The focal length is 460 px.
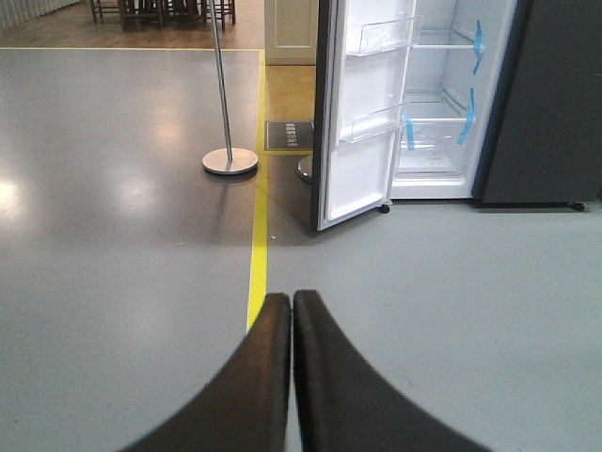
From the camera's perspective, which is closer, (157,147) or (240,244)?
(240,244)

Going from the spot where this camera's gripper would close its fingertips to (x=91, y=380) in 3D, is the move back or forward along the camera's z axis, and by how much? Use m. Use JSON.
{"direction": "forward", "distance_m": 1.064}

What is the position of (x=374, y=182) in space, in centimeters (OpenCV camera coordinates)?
(32.4, -9.3, 176.7)

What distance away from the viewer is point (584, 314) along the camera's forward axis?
138.5 centimetres

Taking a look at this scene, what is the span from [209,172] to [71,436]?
133.2 centimetres

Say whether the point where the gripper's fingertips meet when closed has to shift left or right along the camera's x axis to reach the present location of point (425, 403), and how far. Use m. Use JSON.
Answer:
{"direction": "right", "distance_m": 0.327}

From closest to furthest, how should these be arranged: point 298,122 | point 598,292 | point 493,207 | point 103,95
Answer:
point 598,292 → point 493,207 → point 298,122 → point 103,95

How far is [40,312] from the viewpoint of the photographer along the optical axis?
1401mm

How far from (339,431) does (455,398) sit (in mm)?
1225

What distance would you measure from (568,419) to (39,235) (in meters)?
1.757

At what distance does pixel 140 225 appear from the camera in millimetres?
1805

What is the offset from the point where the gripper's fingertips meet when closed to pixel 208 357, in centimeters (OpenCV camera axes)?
(-21.7, 37.2, 112.6)

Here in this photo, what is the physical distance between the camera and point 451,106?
2.042m

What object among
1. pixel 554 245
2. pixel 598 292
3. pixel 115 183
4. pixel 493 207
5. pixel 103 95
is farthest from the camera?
pixel 103 95

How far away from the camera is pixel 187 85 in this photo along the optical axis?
11.326 ft

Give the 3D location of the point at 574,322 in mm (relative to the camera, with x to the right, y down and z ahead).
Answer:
(827, 336, 1361)

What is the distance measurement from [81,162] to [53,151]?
0.782ft

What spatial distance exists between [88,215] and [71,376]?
2.708ft

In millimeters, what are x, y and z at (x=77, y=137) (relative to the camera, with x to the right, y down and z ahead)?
(-1171, -385, 2587)

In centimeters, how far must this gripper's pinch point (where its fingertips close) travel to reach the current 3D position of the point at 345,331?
125.2

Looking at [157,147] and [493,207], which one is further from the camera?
[157,147]

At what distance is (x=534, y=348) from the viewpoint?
1.273 meters

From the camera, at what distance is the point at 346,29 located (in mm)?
1328

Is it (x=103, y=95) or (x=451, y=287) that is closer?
(x=451, y=287)

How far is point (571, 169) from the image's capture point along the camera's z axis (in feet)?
5.967

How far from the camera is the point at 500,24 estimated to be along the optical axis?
5.338 feet

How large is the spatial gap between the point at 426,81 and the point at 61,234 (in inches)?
66.30
